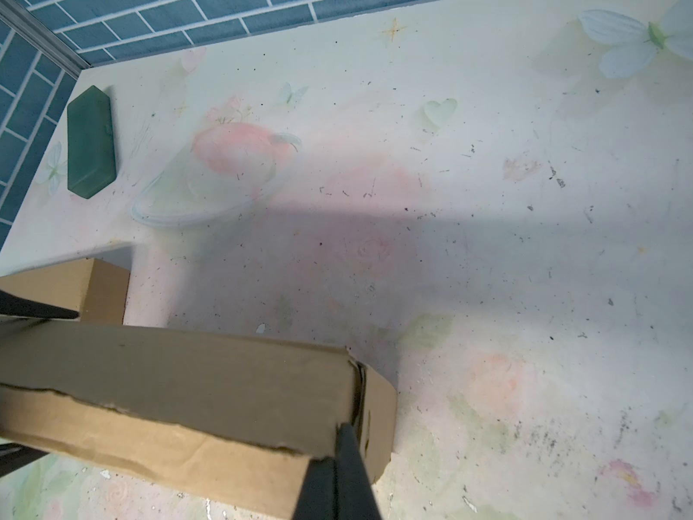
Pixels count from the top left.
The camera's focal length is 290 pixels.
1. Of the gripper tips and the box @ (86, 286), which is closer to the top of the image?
The box @ (86, 286)
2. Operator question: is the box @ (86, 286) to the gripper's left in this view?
Yes
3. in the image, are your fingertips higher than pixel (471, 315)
No
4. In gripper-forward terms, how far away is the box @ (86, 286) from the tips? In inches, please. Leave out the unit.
9.6
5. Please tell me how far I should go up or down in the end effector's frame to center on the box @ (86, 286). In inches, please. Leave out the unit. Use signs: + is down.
3.2
